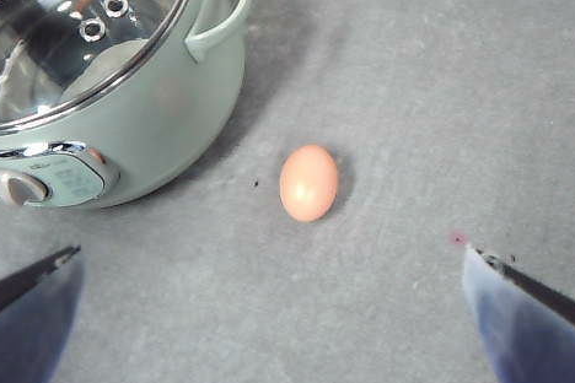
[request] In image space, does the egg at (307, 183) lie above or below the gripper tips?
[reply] The egg at (307, 183) appears above the gripper tips in the image.
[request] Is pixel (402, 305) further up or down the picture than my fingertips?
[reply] Pixel (402, 305) is further down in the picture.
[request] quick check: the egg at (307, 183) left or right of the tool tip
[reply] From what I can see, right.
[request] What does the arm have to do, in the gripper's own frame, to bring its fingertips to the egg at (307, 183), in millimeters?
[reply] The TCP reaches the egg at (307, 183) after a tool-frame translation of 15 millimeters right, 88 millimeters down and 242 millimeters forward.
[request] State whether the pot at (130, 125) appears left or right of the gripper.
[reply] Left, that's it.
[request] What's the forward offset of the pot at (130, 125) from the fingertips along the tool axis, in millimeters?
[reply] Estimated 236 millimeters.
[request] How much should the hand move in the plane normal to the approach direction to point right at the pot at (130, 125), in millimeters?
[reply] It's 104 millimeters left and 43 millimeters down in the gripper's frame.
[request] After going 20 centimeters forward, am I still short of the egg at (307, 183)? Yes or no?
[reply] Yes
